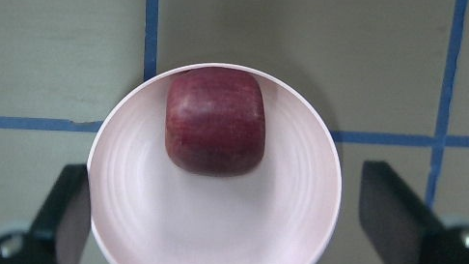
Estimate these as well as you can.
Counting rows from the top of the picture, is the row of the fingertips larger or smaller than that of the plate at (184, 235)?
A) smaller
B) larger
A
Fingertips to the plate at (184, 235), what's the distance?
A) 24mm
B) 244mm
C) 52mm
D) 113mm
B
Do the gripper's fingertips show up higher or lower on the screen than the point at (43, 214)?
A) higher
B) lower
A
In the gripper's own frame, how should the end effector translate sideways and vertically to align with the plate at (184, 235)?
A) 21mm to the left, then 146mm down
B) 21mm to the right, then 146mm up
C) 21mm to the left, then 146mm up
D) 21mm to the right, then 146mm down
A
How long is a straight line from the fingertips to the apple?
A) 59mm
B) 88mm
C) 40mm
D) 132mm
D
